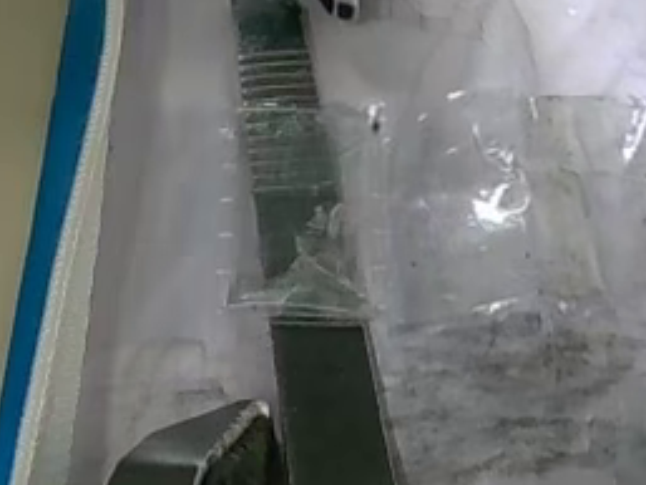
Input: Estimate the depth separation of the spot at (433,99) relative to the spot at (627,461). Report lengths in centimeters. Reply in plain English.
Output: From the camera, the spot at (433,99) is more distant than the spot at (627,461) by 2.8 cm.
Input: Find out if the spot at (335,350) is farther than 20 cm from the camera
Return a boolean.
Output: false
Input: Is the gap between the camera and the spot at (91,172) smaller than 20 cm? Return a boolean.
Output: true
